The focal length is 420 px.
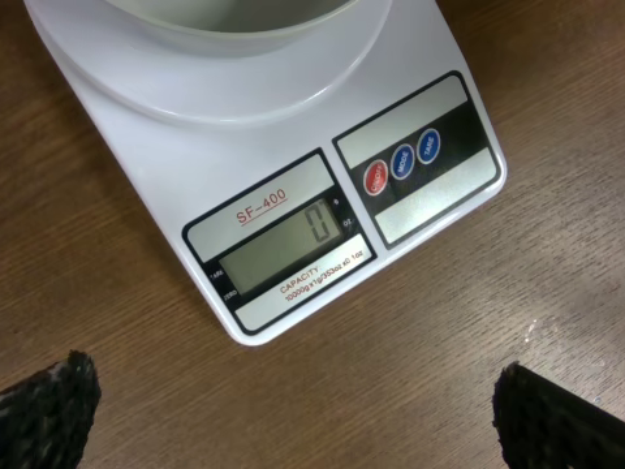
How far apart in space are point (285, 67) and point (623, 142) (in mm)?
198

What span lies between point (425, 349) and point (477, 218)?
73mm

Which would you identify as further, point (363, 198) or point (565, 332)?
point (565, 332)

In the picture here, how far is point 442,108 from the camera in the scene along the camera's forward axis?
192 millimetres

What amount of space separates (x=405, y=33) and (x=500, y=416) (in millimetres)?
156

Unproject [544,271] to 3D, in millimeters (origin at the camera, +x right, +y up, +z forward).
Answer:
(125, -20, 229)

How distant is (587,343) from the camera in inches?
9.30

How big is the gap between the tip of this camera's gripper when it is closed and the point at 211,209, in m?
0.096

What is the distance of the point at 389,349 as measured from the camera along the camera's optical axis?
0.697ft

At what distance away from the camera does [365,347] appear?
210 millimetres

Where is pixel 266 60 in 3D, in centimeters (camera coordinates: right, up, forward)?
(-1.8, 6.6, 16.1)

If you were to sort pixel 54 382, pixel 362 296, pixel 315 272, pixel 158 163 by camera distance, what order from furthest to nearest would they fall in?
pixel 362 296, pixel 315 272, pixel 158 163, pixel 54 382

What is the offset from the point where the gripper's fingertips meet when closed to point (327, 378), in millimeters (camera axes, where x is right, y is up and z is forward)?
(10, -36, 111)

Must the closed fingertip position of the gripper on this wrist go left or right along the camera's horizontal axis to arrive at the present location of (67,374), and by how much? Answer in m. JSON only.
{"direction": "left", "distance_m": 0.046}

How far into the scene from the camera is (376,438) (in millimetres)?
213

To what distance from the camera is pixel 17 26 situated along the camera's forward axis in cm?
17.5

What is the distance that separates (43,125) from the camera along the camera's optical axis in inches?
7.01

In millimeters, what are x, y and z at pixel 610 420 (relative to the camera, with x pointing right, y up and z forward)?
(48, -30, 69)

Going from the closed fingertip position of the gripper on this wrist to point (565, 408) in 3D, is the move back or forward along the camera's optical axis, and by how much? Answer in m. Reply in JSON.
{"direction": "back", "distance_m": 0.021}

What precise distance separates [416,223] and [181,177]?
10.5 centimetres

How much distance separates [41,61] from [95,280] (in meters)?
0.097

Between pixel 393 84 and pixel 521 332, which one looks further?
pixel 521 332

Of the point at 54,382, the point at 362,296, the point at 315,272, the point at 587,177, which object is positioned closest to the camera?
the point at 54,382

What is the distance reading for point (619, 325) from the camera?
24.0 centimetres

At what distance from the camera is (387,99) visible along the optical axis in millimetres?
185

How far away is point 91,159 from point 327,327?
0.132m
